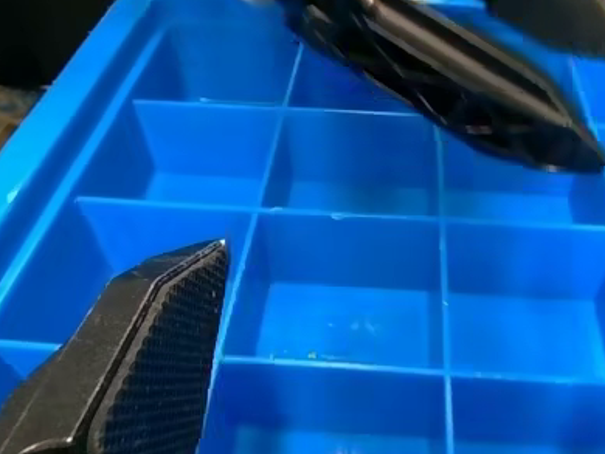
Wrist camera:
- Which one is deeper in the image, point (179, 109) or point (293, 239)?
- That would be point (179, 109).
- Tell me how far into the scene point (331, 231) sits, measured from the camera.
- It's 18.4 cm away.
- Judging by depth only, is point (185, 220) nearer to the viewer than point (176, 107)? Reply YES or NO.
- YES
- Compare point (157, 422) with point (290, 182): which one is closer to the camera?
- Point (157, 422) is closer to the camera.
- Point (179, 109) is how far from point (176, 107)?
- I get 0.1 cm.
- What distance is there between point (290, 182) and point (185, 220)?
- I get 5.3 cm.
